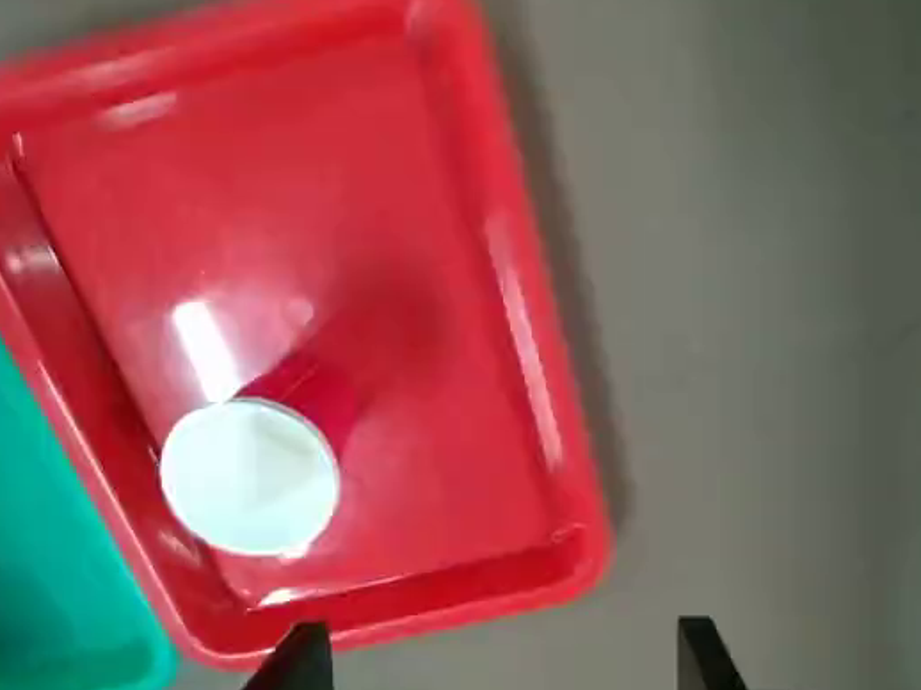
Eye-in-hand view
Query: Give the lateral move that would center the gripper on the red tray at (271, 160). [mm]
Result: left 129 millimeters
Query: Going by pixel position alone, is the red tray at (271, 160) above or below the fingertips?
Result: above
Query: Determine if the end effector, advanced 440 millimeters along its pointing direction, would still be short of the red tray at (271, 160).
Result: no
